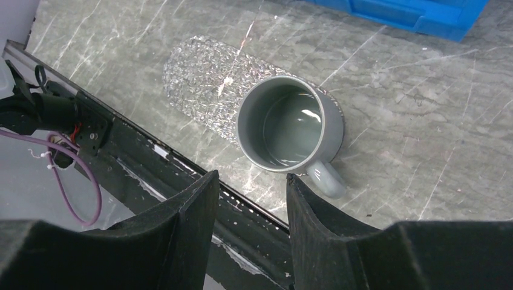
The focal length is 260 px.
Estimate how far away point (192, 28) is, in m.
0.399
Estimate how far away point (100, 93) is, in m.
0.471
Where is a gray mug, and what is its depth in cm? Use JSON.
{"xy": [289, 118], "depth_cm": 32.4}
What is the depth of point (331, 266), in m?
0.056
